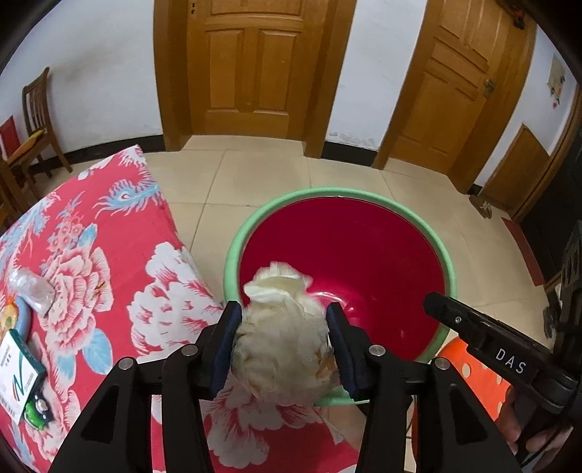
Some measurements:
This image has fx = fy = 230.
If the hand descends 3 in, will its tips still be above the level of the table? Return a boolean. false
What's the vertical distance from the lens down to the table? approximately 6.1 in
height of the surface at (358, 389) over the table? approximately 3.2 in
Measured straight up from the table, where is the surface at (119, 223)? approximately 0.0 in
